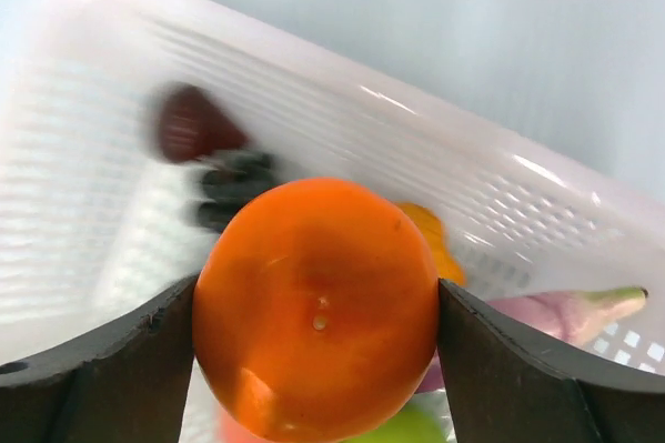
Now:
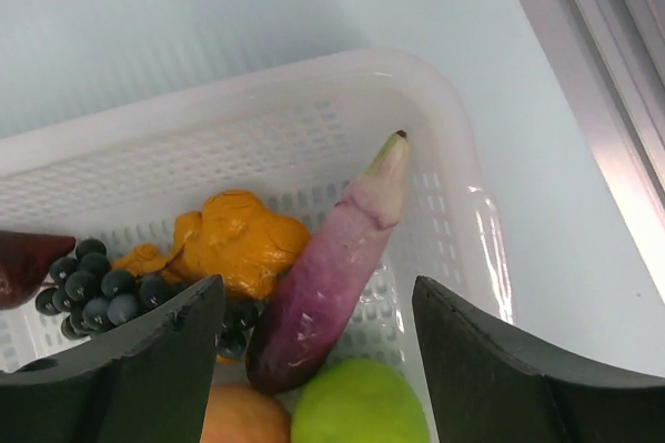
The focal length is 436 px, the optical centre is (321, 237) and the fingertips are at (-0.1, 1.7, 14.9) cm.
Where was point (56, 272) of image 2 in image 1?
[235, 164]
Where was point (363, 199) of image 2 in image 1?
[571, 315]
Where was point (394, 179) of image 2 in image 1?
[610, 319]
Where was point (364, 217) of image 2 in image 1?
[559, 327]
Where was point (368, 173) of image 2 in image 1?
[589, 298]
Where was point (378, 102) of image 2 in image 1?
[648, 257]
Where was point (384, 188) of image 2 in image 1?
[595, 319]
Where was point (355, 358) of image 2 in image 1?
[431, 416]
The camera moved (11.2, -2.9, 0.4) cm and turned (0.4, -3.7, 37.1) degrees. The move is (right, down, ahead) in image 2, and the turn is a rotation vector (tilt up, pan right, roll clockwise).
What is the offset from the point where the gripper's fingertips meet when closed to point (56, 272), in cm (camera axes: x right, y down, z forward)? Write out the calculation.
Match in image 1: (235, 164)
Lens distortion: small
Corrected for the turn = (235, 164) rotated by (-0.4, 3.7, -37.1) degrees = (237, 225)
Disparity in x = 237 − 56 = 181 px
Pixels from centre = 237 − 321 = -84 px
Depth = (focal length × move right − pixels from centre × move ahead) ÷ disparity = (436 × 11.2 − (-84) × 0.4) ÷ 181 = (4883.2 − (-33.6)) ÷ 181 = 4916.8 ÷ 181 = 27.2 cm
Right of the camera ≈ -16.8 cm
Down from the camera ≈ 2.2 cm
From the fingertips = (right, down, depth) − fingertips = (-16.8, 2.2, 27.2) − (-0.1, 1.7, 14.9) = (-16.7, 0.5, 12.3) cm
If I closed now, would that point be between the fingertips? no
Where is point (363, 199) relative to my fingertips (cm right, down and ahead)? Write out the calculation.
Match in image 1: (571, 315)
Lens distortion: small
Corrected for the turn = (571, 315) rotated by (-0.4, 3.7, -37.1) degrees = (605, 139)
Disparity in x = 605 − 363 = 242 px
Pixels from centre = 605 − 321 = 284 px
Depth = (focal length × move right − pixels from centre × move ahead) ÷ disparity = (436 × 11.2 − 284 × 0.4) ÷ 242 = (4883.2 − 113.6) ÷ 242 = 4769.6 ÷ 242 = 19.7 cm
Right of the camera = (x − centre x) × depth ÷ focal length = (363 − 321) × 19.7 ÷ 436 = 1.9 cm
Down from the camera = (y − centre y) × depth ÷ focal length = (199 − 237) × 19.7 ÷ 436 = -1.7 cm
From the fingertips = (right, down, depth) − fingertips = (1.9, -1.7, 19.7) − (-0.1, 1.7, 14.9) = (2.0, -3.4, 4.8) cm
If I closed now, would that point be between the fingertips? no
